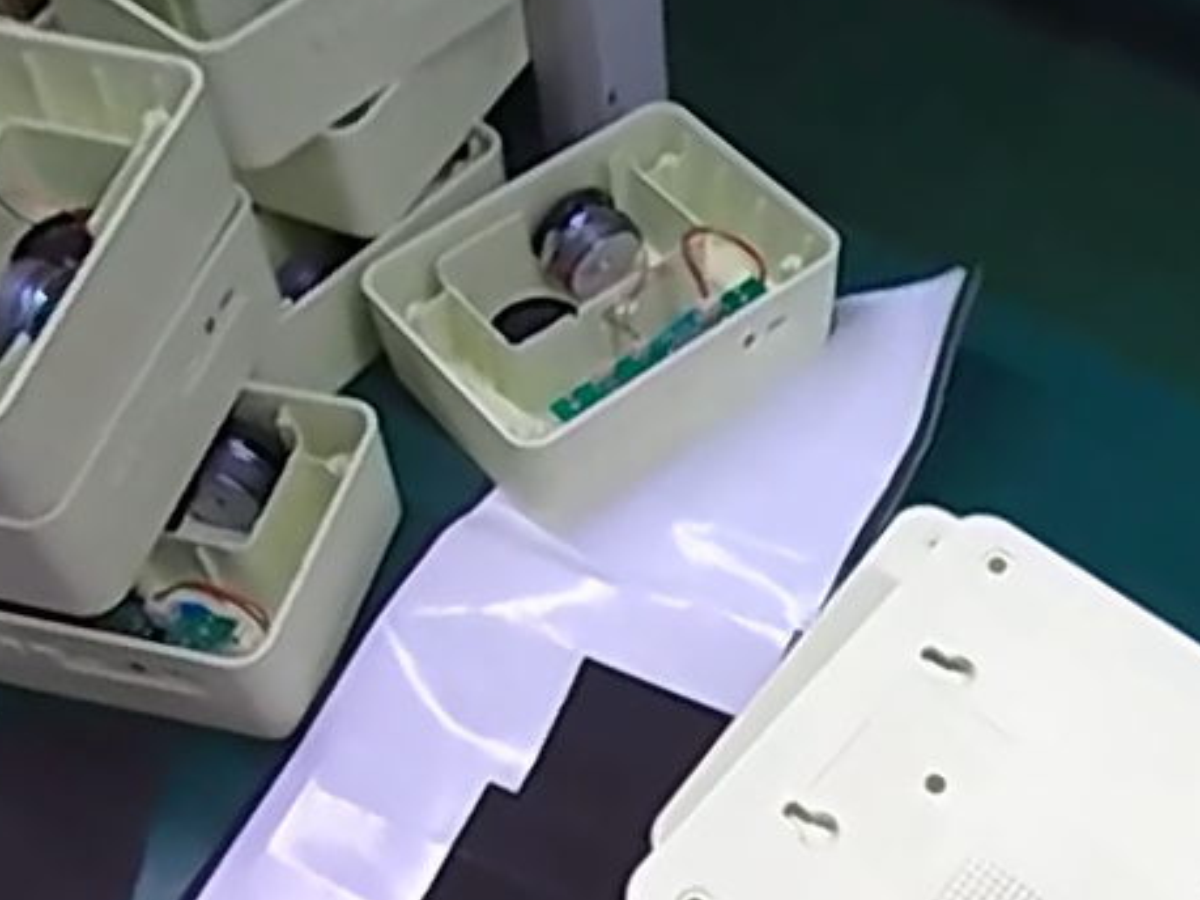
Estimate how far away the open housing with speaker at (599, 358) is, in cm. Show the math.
Edge pixels: (448, 435), (793, 195)
True size: about 15.2 cm
Apparent size = sqrt((793 - 448)^2 + (435 - 195)^2) = 420 px
Focal length: about 1550 px
Distance = focal length * true size / apparent size = 1550 * 15.2 / 420 = 56.1 cm
